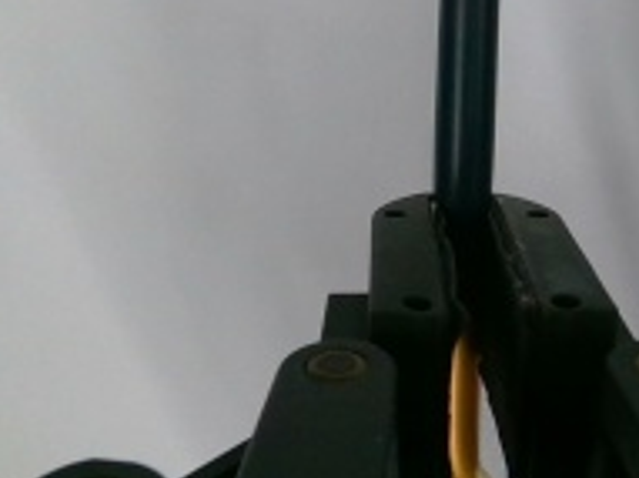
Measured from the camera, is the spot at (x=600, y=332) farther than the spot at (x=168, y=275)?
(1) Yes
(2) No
(2)

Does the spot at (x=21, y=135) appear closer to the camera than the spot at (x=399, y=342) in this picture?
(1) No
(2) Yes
(1)

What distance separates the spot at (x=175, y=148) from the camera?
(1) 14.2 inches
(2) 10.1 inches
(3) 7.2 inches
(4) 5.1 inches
(3)

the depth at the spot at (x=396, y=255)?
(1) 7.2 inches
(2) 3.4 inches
(2)

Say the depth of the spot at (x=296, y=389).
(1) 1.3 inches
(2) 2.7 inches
(2)

